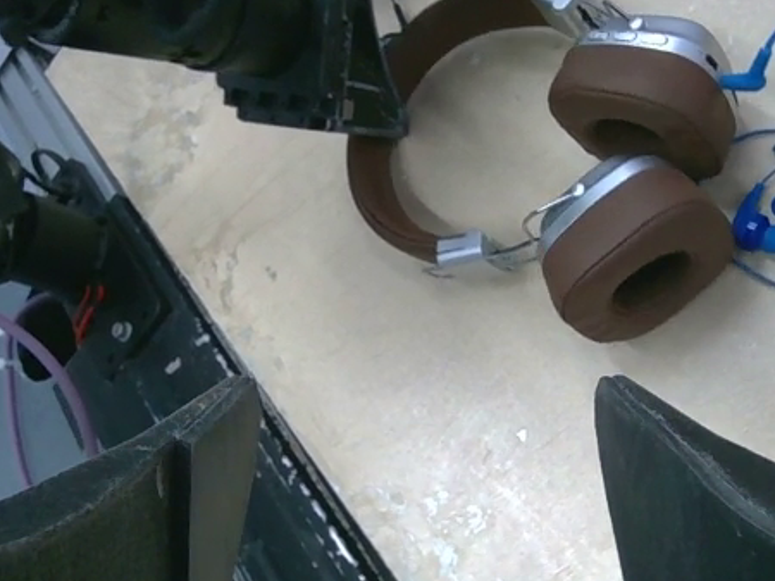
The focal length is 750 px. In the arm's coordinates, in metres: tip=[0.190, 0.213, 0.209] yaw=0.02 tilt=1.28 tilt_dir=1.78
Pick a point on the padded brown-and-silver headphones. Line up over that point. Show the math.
Padded brown-and-silver headphones: at (631, 243)
Going straight down, the gripper lands at: (687, 478)
Error right in the picture ≈ 0.008 m (measured in the arm's xy plane; from this camera angle, the point appears left of the landing spot)
Error up in the picture ≈ 0.077 m
Picture right, in the arm's axes = (cos(yaw), sin(yaw)) = (cos(0.02), sin(0.02)) = (1.000, 0.020)
Picture up, in the arm's axes = (-sin(yaw), cos(yaw)) = (-0.020, 1.000)
Move = error right × picture right + error up × picture up = 0.008 × (1.000, 0.020) + 0.077 × (-0.020, 1.000) = (0.006, 0.077) m
Goal = tip + move = (0.190, 0.213) + (0.006, 0.077) = (0.196, 0.290) m
Length of the move = √(0.006² + 0.077²) = 0.077 m
Lined up to begin with (within 0.02 m)? 0.077 ≥ 0.02, so no
